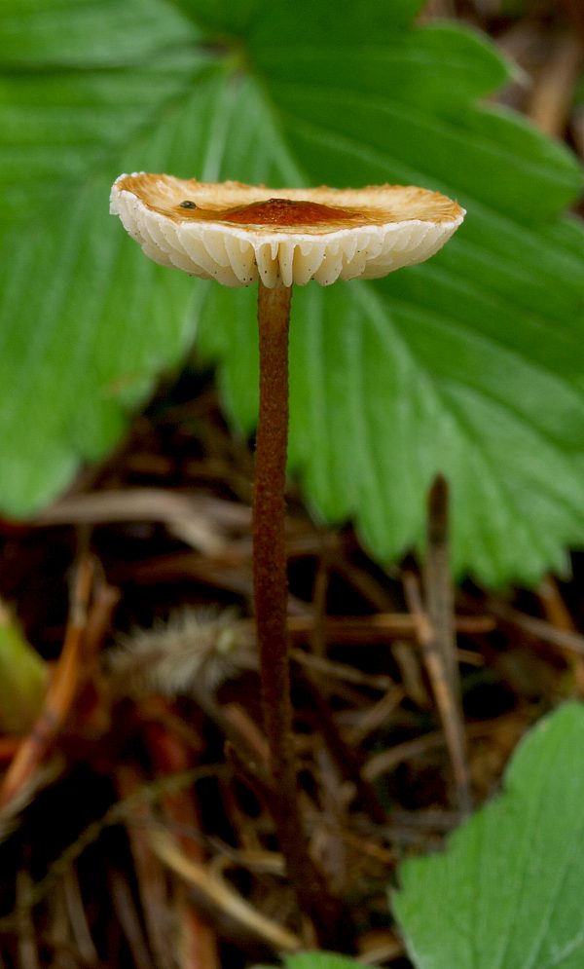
### What length does the mushroom have?
2 inches

### Give me the range from the camera to the mushroom.
4 inches

